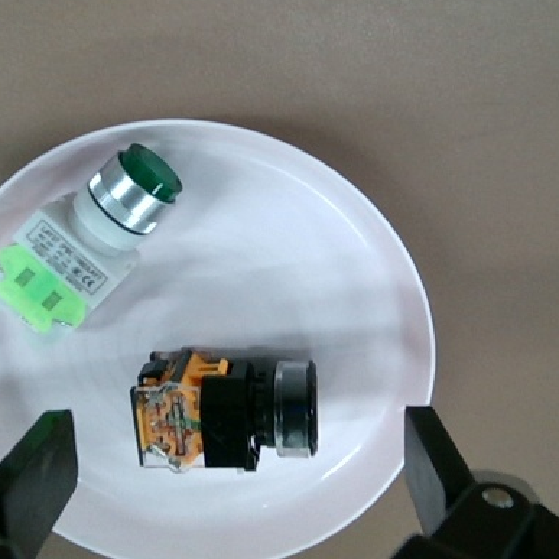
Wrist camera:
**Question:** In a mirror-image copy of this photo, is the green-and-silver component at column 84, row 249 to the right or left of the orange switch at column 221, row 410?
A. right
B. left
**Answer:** A

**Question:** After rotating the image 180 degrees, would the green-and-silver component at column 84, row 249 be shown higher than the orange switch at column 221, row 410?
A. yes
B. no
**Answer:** B

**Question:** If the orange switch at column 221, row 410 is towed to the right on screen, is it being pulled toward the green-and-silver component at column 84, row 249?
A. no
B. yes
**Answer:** A

